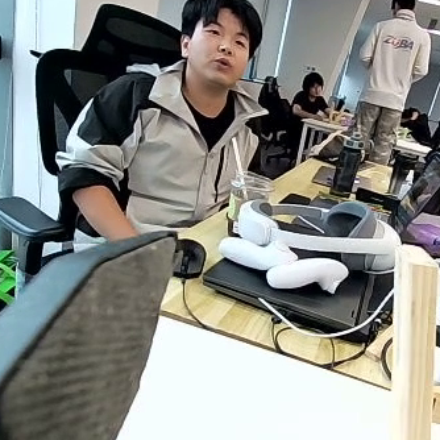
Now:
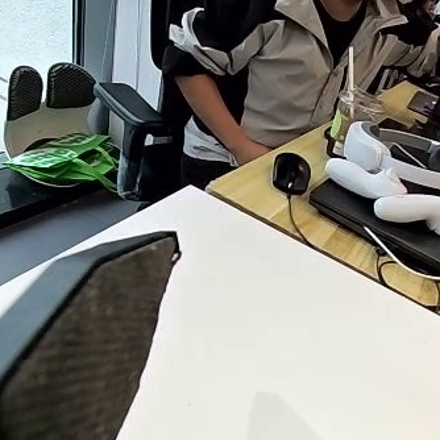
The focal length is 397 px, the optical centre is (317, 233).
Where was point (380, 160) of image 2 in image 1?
[268, 233]
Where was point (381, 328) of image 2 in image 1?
[272, 396]
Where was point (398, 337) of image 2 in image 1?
[290, 402]
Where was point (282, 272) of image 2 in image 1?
[167, 358]
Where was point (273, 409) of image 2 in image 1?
out of view
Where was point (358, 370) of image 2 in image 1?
out of view
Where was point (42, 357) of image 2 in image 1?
on the gripper
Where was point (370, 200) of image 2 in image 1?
[263, 272]
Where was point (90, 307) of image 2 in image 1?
on the gripper
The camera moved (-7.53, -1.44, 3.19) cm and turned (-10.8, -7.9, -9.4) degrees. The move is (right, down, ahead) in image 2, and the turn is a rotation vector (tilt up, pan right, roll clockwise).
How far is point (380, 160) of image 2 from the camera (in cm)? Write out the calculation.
In image 1: (268, 233)
Lens distortion: small
With the camera's turn undone = (268, 233) rotated by (10.8, 7.9, 9.4) degrees = (329, 154)
Parallax in x = 329 - 380 = -51 px
Pixels from centre = 329 - 317 = 12 px
Depth = (focal length * move right - pixels from centre * move ahead) / parallax = (397 * (-7.53) - 12 * 3.19) / (-51) = (-2989.41 - 38.28) / (-51) = -3027.69 / (-51) = 59.4 cm
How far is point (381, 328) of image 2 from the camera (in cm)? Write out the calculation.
In image 1: (272, 396)
Lens distortion: small
With the camera's turn undone = (272, 396) rotated by (10.8, 7.9, 9.4) degrees = (309, 309)
Parallax in x = 309 - 381 = -72 px
Pixels from centre = 309 - 317 = -8 px
Depth = (focal length * move right - pixels from centre * move ahead) / parallax = (397 * (-7.53) - (-8) * 3.19) / (-72) = (-2989.41 - (-25.52)) / (-72) = -2963.89 / (-72) = 41.2 cm
